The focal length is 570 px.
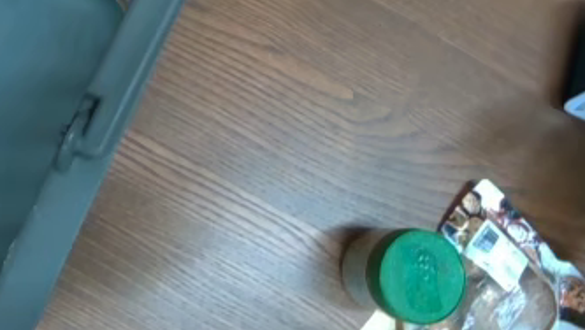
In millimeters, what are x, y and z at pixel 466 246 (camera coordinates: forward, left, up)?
(496, -147, -68)

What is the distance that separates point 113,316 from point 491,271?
30.6 centimetres

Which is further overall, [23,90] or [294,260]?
[294,260]

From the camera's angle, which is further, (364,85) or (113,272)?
(364,85)

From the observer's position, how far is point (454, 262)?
1.373 feet

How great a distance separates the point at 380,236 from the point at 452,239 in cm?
9.0

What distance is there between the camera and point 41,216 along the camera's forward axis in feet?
0.598

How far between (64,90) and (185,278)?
174 millimetres

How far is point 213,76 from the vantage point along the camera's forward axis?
1.562 ft

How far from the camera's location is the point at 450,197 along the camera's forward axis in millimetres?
517

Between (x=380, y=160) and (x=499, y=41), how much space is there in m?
0.172

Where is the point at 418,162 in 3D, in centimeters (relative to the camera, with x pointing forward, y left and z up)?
(51.3, -11.2, 0.3)

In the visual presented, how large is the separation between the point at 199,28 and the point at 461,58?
0.245 metres

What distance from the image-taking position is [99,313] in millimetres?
438

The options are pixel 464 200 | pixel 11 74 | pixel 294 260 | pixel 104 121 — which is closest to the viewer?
pixel 104 121

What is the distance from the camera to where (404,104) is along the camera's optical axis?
0.516 m

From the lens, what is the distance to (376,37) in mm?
516

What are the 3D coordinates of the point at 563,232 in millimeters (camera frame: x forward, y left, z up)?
(541, -249, -61)

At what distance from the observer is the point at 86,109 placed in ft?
0.612

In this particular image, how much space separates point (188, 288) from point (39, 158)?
152 mm

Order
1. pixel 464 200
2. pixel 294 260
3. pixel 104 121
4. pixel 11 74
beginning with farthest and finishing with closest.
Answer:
pixel 464 200 → pixel 294 260 → pixel 11 74 → pixel 104 121

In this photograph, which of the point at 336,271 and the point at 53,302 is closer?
the point at 53,302

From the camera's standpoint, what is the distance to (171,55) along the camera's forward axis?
46.9 cm
